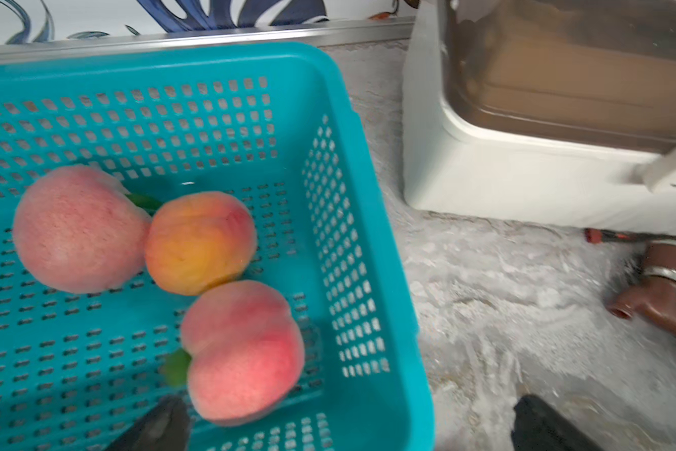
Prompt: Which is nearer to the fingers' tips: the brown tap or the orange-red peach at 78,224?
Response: The orange-red peach.

